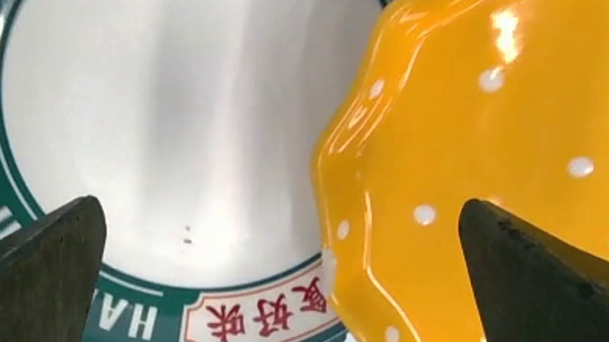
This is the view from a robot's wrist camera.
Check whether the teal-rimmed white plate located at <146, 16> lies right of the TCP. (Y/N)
N

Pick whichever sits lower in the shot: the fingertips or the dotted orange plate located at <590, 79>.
the fingertips

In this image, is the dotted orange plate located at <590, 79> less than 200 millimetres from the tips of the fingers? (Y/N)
Y

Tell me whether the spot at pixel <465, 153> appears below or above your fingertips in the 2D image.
above

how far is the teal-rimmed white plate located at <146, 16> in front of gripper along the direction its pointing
~4 inches

